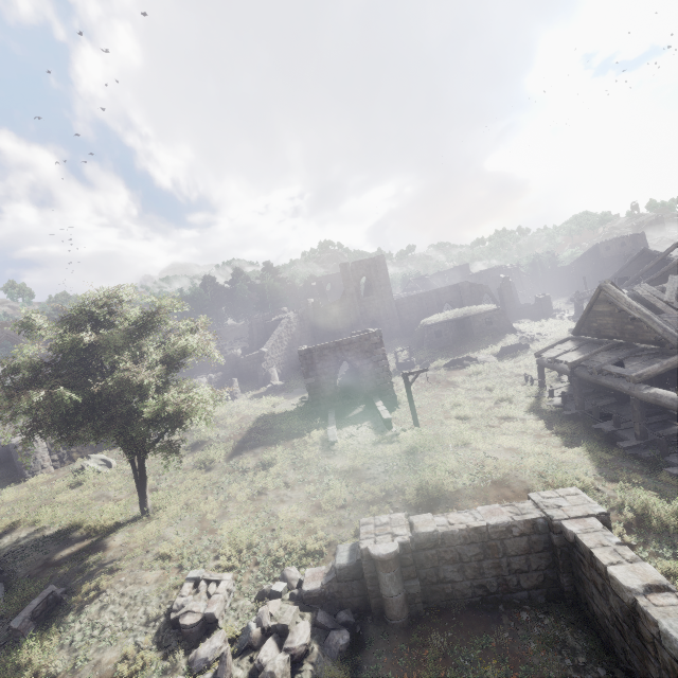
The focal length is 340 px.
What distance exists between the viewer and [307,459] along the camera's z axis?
1714 centimetres

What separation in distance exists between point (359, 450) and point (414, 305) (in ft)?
102

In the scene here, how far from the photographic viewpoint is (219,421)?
79.4ft

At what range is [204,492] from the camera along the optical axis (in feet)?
53.2

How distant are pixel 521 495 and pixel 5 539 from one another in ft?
68.3

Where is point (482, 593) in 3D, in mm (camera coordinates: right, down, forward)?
(3652, 6482, 8625)

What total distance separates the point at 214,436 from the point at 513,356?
25.5 m

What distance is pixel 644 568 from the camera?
6.33 metres

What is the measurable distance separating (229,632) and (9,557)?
10.9 metres

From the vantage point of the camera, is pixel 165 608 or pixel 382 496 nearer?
pixel 165 608

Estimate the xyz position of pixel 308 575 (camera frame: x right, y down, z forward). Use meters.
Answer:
(-0.84, 6.60, 9.45)

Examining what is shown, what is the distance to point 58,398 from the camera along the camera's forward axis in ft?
35.5

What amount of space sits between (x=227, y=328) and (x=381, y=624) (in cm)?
7352

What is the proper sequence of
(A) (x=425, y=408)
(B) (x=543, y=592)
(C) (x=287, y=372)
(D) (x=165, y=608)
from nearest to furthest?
1. (B) (x=543, y=592)
2. (D) (x=165, y=608)
3. (A) (x=425, y=408)
4. (C) (x=287, y=372)

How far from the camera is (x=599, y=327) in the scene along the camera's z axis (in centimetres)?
1920

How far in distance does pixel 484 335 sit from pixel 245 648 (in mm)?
33938

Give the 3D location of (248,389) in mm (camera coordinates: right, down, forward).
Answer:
(-9427, 5237, 35281)

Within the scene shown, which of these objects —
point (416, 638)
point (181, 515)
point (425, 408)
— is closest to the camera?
point (416, 638)

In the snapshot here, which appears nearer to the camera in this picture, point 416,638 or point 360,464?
point 416,638

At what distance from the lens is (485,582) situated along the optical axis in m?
8.59

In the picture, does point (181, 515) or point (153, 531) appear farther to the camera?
point (181, 515)

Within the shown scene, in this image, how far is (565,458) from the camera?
1363cm

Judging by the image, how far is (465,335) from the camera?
37.7 m
